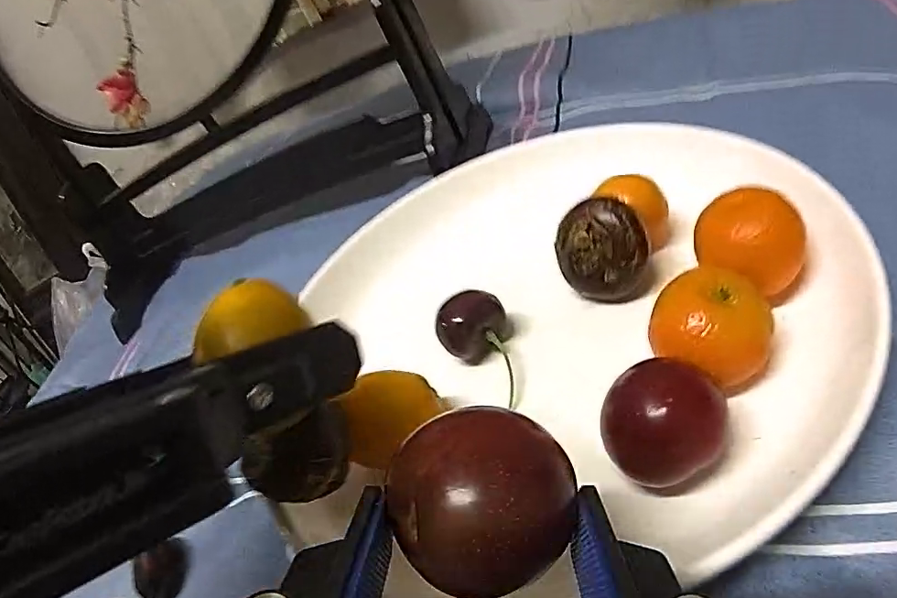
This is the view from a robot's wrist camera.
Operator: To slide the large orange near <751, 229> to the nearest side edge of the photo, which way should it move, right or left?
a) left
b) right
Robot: b
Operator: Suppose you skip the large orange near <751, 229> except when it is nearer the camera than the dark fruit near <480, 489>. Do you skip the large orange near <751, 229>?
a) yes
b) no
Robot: a
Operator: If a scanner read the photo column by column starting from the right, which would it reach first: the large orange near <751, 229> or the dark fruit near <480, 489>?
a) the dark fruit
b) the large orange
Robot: b
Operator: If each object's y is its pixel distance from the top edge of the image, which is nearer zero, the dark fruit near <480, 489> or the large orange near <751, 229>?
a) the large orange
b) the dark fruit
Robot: a
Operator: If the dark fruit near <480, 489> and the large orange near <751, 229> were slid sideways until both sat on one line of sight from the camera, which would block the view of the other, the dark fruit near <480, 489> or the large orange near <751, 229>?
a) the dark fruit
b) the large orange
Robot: a
